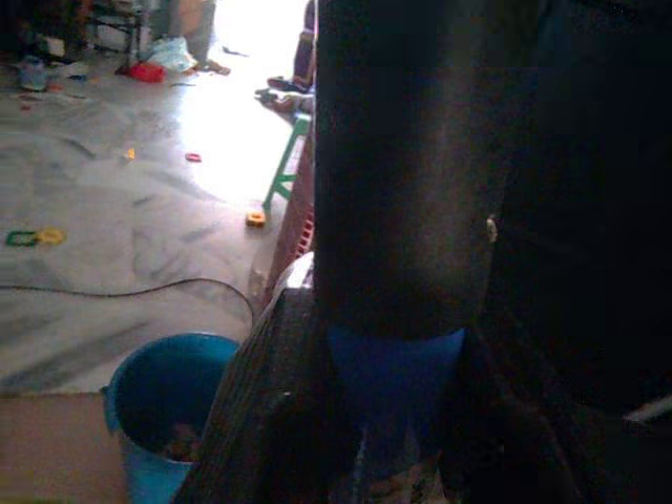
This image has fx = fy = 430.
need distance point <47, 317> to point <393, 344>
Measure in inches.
about 47.3 in
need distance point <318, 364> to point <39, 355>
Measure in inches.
about 43.9 in
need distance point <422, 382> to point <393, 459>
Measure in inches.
about 0.6 in
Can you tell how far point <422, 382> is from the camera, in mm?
about 63 mm
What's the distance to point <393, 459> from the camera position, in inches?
about 2.7 in
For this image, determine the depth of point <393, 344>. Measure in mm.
about 60 mm
